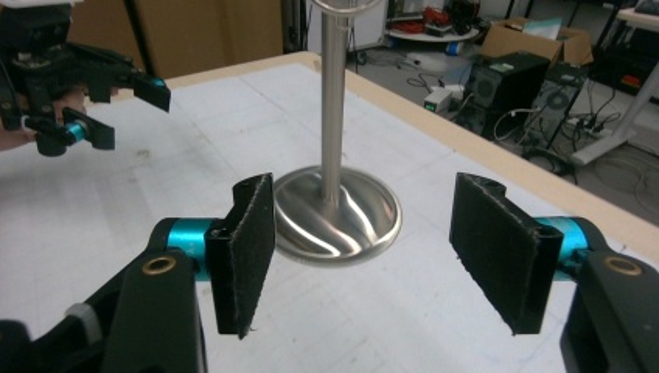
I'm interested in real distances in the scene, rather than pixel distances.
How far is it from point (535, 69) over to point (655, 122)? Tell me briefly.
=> Somewhere around 97.6 cm.
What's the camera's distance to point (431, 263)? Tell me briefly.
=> Roughly 30.0 cm from the viewpoint.
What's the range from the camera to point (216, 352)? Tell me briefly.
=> About 23.7 cm.
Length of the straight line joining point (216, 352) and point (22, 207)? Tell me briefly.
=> About 28.0 cm, straight-line.
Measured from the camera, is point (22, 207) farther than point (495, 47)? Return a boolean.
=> False
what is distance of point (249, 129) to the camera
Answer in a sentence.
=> The depth is 47.7 cm.
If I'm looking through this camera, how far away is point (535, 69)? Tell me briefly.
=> Close to 155.7 cm.
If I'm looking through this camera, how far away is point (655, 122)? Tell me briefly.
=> 190.8 cm from the camera.
